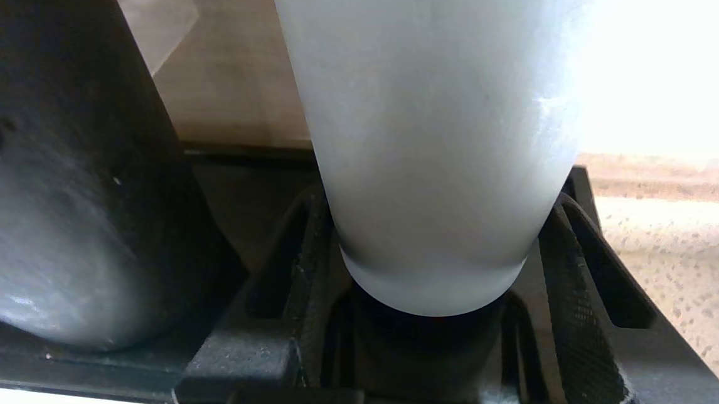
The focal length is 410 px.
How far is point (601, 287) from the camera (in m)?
0.069
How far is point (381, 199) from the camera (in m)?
0.062
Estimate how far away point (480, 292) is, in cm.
8.4
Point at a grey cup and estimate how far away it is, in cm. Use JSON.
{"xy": [433, 143], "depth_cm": 5.1}
